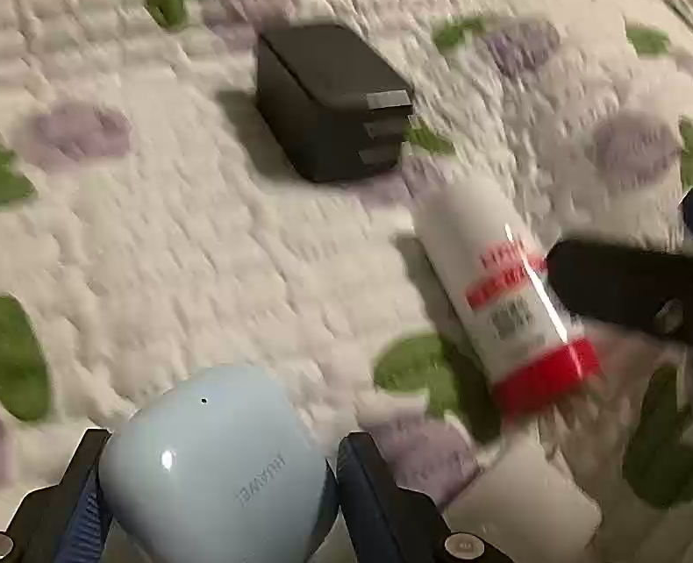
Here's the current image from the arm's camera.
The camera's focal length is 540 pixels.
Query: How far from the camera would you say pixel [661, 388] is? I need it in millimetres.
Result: 153
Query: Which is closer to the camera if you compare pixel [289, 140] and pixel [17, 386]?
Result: pixel [17, 386]
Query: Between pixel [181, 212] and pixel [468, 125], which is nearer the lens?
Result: pixel [181, 212]
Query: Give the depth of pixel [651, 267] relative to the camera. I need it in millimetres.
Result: 97
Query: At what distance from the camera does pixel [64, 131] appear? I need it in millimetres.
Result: 171
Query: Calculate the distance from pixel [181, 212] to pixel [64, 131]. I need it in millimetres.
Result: 58
